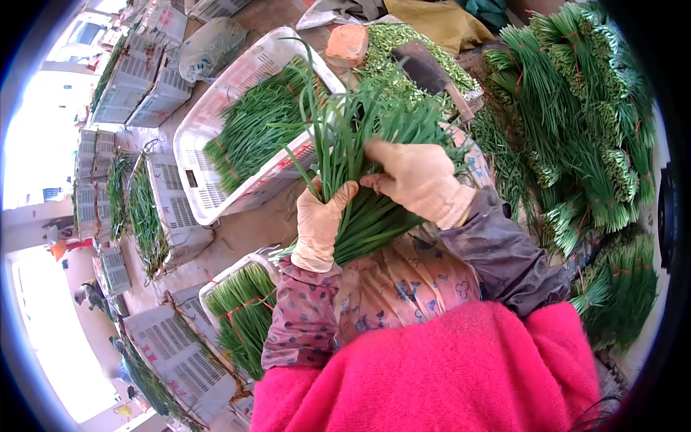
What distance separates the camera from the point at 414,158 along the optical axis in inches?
9.19

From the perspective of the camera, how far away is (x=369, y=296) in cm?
35.0

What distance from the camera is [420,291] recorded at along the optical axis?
0.29 metres

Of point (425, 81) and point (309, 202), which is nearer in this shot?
point (309, 202)

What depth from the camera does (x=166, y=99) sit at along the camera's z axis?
102.9 centimetres

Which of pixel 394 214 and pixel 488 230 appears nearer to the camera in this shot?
pixel 488 230

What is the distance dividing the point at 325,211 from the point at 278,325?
18.6cm

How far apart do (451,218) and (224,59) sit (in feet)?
4.83

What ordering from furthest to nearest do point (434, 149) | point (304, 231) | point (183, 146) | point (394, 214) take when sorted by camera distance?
1. point (183, 146)
2. point (394, 214)
3. point (304, 231)
4. point (434, 149)

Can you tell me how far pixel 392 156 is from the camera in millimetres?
242

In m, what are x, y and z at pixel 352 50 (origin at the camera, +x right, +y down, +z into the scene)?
(0.040, -0.494, 0.510)

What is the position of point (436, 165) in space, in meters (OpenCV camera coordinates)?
(0.115, -0.062, 0.236)

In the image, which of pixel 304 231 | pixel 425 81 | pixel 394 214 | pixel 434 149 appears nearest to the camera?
pixel 434 149

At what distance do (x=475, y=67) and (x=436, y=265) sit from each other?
932 mm

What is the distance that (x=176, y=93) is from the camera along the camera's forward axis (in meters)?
1.01

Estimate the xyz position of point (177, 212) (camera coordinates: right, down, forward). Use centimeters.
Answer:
(-86.3, -3.1, 94.4)

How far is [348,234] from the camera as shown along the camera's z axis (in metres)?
0.35

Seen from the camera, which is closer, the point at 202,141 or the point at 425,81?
the point at 425,81

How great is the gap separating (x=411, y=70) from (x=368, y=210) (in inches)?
18.75

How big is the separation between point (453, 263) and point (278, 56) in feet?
2.92

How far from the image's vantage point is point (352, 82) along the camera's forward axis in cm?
58.1

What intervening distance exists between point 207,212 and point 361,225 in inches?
24.79

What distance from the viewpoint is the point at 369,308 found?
329 millimetres
